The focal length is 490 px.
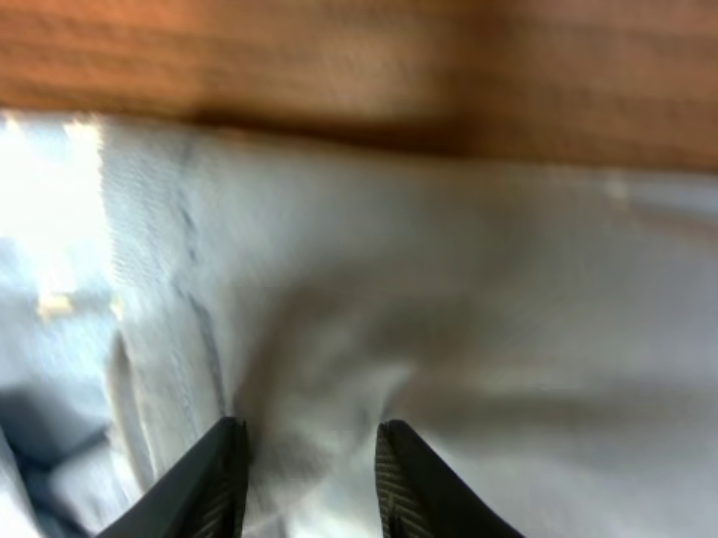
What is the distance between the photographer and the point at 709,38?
3.23 inches

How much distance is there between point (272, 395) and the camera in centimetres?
11.0

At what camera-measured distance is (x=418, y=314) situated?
10.5cm

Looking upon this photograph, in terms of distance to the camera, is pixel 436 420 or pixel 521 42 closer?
pixel 521 42

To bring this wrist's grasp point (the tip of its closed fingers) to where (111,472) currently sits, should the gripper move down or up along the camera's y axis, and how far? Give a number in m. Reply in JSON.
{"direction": "down", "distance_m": 0.020}

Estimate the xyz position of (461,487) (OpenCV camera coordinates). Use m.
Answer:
(0.013, 0.029, 0.066)

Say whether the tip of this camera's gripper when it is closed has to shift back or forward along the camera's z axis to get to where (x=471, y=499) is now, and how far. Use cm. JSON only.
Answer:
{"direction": "back", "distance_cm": 3.1}

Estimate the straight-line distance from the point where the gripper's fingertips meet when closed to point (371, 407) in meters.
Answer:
0.020

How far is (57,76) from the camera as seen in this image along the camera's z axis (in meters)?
0.099

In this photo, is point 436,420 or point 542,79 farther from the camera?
point 436,420

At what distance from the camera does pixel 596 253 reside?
0.098 metres

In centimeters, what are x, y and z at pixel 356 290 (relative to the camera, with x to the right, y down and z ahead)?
(-0.1, 0.5, 10.4)

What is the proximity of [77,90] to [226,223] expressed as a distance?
0.145ft

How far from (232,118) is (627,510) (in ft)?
0.390

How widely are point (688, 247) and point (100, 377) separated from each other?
0.133 m

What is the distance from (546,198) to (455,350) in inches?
1.42

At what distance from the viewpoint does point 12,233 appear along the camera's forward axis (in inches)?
4.44

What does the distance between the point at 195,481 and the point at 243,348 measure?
47mm

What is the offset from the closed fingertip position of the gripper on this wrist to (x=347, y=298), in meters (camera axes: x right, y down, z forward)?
(0.007, -0.028, 0.011)

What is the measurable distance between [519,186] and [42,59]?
10.3 cm

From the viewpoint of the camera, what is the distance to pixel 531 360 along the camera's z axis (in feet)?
0.346

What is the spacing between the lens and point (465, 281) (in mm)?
102

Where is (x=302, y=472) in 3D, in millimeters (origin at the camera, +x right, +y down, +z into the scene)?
(-13, 48, 112)

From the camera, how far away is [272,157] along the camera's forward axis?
9.9cm
